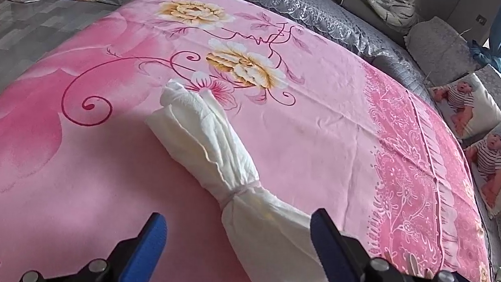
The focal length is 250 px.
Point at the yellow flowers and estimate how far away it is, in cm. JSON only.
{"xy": [242, 66], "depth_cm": 27.2}
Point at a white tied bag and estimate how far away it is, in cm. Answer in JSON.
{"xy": [222, 176], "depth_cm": 14.8}
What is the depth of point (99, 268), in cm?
6.9
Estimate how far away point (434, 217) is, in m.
0.237
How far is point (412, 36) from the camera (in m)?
1.592
